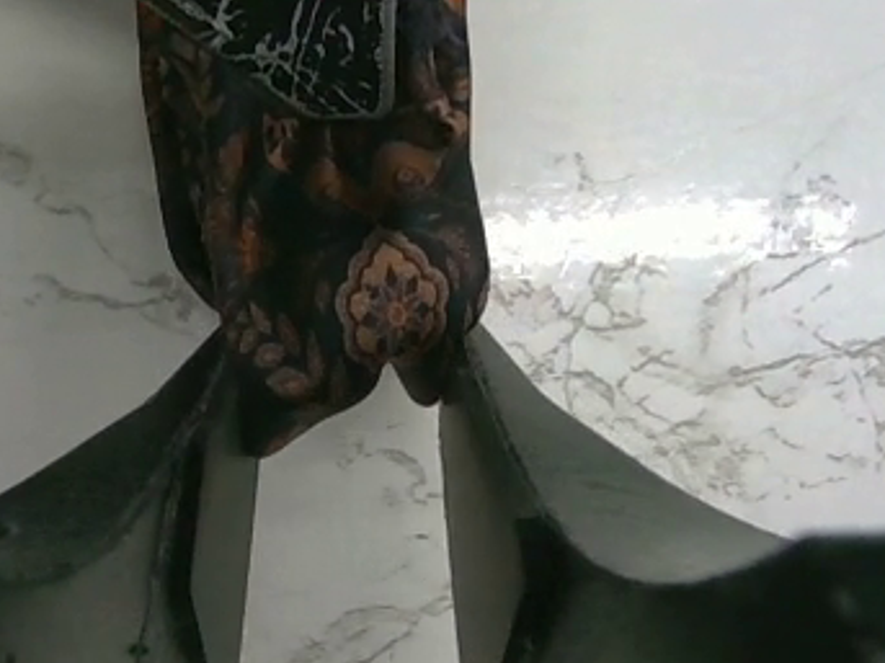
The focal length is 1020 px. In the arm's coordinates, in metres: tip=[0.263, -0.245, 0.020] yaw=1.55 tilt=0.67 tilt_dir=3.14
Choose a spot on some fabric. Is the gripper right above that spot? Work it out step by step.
Fabric: pixel (331, 236)
Where the gripper would land: (349, 339)
Error right in the picture ≈ -0.001 m
Error up in the picture ≈ 0.021 m
Picture right, in the arm's axes = (cos(yaw), sin(yaw)) = (cos(1.55), sin(1.55)) = (0.021, 1.000)
Picture up, in the arm's axes = (-sin(yaw), cos(yaw)) = (-1.000, 0.021)
Move = error right × picture right + error up × picture up = -0.001 × (0.021, 1.000) + 0.021 × (-1.000, 0.021) = (-0.021, -0.001) m
New position = tip + move = (0.263, -0.245) + (-0.021, -0.001) = (0.242, -0.246) m
Distance to move = √((-0.021)² + (-0.001)²) = 0.021 m
Lined up (within 0.02 m)? 0.021 ≥ 0.02, so no
